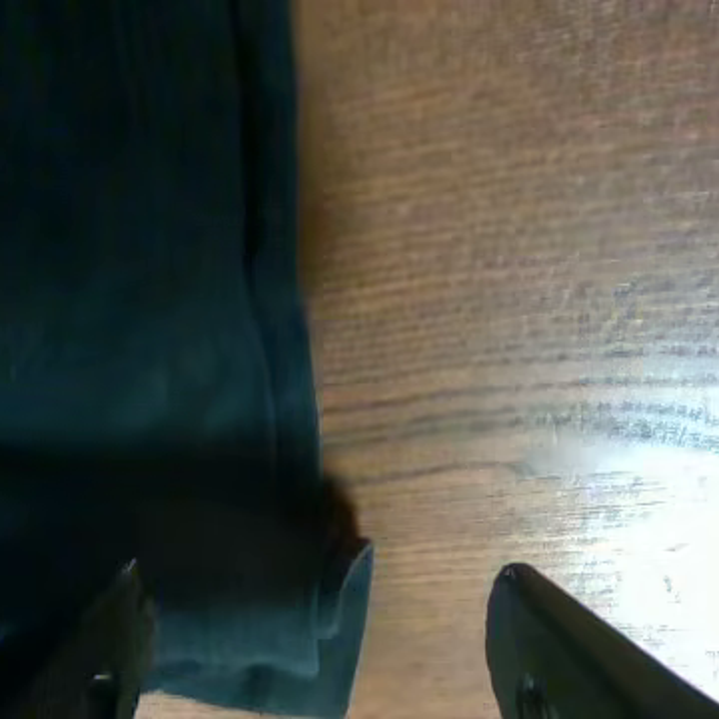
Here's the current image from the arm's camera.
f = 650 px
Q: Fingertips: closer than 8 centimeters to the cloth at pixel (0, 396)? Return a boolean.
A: false
